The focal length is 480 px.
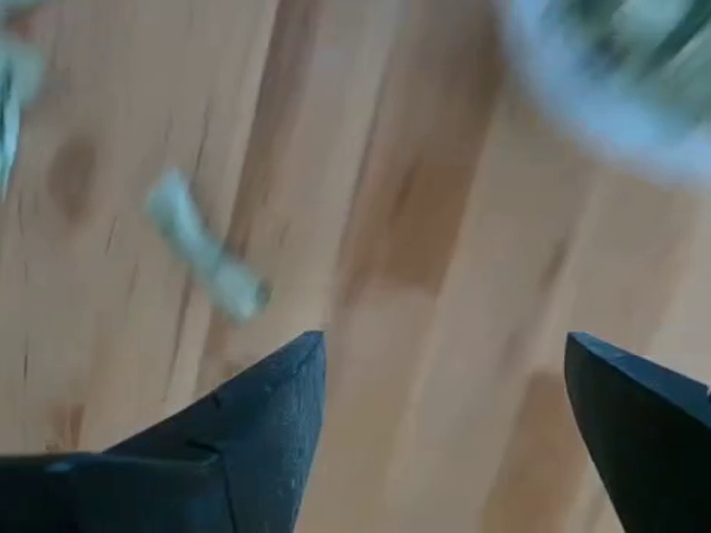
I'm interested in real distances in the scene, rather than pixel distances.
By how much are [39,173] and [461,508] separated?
22.1 cm

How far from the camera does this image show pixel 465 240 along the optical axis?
0.612 feet

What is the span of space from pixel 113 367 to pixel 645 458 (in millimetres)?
201

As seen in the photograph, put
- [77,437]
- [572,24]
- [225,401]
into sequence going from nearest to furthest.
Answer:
1. [225,401]
2. [572,24]
3. [77,437]

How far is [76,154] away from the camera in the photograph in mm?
199

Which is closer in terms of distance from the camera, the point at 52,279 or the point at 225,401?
the point at 225,401

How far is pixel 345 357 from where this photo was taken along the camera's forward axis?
19.8cm

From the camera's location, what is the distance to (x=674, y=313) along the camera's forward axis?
181mm

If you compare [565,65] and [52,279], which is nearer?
[565,65]

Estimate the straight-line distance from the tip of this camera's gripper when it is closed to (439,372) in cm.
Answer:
9.2

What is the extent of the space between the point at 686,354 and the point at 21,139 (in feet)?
0.915

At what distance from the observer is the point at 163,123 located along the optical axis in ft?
0.636

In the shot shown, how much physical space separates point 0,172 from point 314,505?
184mm

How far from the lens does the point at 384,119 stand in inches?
7.24

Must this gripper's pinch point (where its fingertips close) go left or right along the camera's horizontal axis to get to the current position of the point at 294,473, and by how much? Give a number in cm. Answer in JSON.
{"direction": "left", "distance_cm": 3.2}

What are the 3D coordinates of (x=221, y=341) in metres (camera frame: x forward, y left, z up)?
(0.203, 0.054, -0.031)

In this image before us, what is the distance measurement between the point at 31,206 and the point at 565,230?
0.696 ft

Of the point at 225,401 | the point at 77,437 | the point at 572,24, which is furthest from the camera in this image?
the point at 77,437

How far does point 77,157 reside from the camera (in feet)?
0.654

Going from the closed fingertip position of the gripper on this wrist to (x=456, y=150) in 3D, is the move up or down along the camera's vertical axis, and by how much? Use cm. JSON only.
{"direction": "up", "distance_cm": 6.4}

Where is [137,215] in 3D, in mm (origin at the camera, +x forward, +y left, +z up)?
(200, 86, 20)

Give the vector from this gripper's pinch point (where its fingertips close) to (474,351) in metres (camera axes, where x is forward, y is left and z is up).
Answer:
(0.084, -0.027, -0.016)

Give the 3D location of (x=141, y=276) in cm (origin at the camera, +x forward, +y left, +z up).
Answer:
(20.3, 8.6, -0.4)

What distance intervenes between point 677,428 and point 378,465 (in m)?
0.156

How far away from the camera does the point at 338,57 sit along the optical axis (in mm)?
183

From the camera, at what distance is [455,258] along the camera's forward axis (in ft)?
0.616

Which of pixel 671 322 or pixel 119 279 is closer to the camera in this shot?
pixel 671 322
